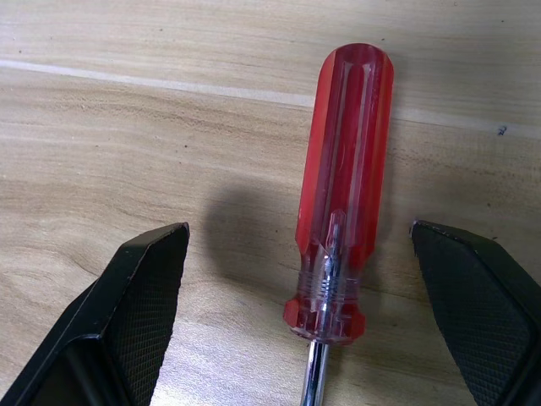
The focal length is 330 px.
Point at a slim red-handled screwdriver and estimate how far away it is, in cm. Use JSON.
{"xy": [341, 194], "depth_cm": 9.5}
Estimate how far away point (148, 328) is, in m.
0.071
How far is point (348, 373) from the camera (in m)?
0.102
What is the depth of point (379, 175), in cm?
9.8
